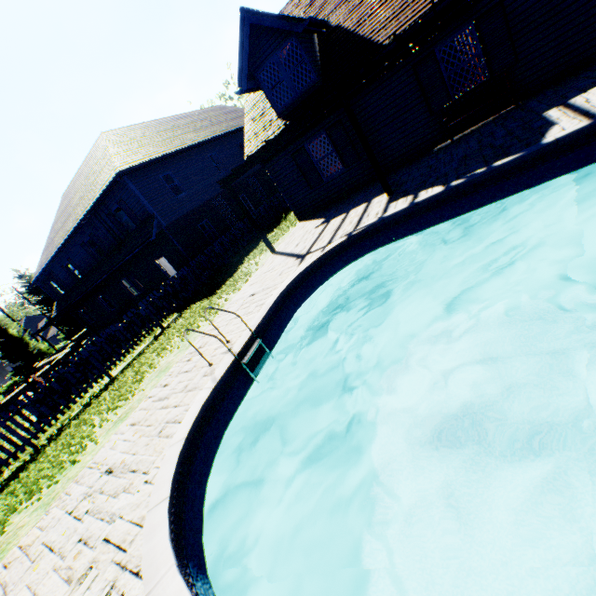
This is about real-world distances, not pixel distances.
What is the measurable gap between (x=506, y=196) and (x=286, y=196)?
358 inches

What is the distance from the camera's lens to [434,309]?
7559mm

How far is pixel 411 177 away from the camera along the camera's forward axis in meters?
9.02

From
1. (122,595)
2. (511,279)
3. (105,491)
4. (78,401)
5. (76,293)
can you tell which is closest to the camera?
(122,595)

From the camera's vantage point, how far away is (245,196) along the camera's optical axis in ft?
77.5

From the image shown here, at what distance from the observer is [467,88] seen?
9.32 metres

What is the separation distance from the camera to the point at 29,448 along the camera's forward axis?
30.0 feet

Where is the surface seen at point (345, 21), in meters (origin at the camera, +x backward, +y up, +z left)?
(-10.48, 9.71, -1.65)

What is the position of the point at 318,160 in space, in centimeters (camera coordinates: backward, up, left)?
(-1198, 552, -81)

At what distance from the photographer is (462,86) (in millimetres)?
9273

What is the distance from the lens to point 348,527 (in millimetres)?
4617

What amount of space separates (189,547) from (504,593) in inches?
136

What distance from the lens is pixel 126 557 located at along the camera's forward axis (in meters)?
3.21

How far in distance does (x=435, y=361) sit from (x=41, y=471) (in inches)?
361

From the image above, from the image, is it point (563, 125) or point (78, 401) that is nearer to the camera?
point (563, 125)

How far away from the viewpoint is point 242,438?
5422 mm

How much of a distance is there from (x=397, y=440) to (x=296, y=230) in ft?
30.6

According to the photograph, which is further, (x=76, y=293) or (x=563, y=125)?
(x=76, y=293)

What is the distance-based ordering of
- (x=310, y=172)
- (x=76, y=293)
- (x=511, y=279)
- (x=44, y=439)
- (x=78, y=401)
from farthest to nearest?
(x=76, y=293) → (x=310, y=172) → (x=78, y=401) → (x=44, y=439) → (x=511, y=279)

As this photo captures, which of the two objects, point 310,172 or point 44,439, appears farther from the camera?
point 310,172

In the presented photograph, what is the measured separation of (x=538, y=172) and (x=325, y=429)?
6646 mm

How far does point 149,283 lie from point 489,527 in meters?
22.4

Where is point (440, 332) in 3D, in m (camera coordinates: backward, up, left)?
(-6.79, -0.80, -3.26)
